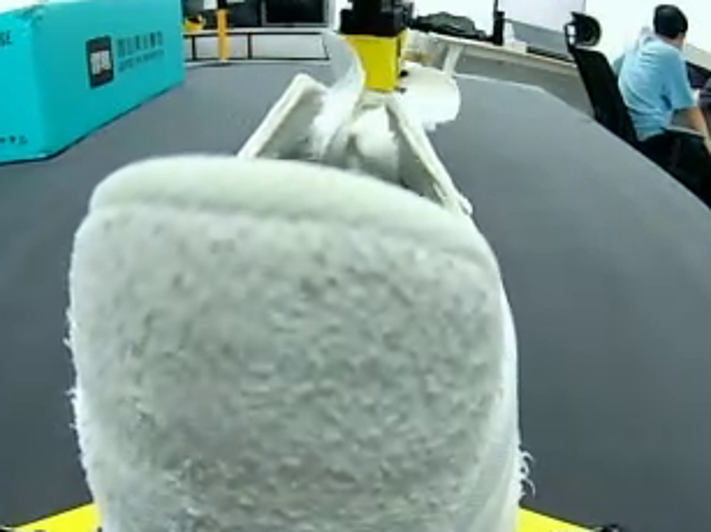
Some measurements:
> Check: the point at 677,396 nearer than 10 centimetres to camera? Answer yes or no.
No.
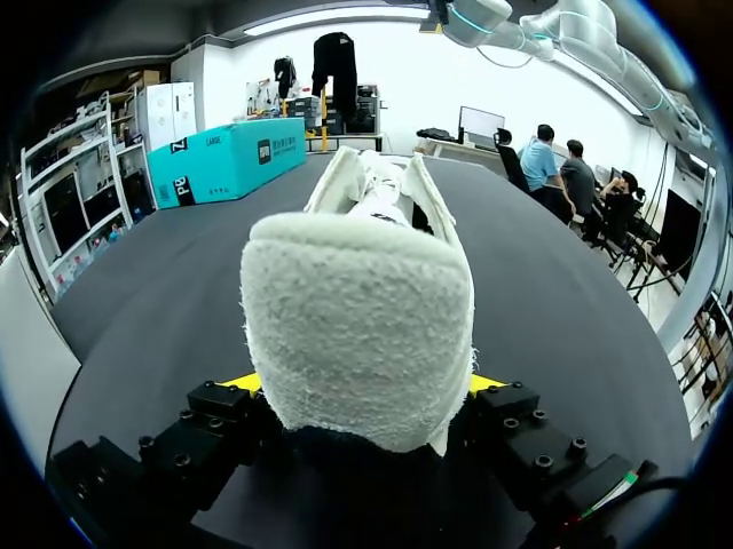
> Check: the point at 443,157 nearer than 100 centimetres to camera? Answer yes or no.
No.
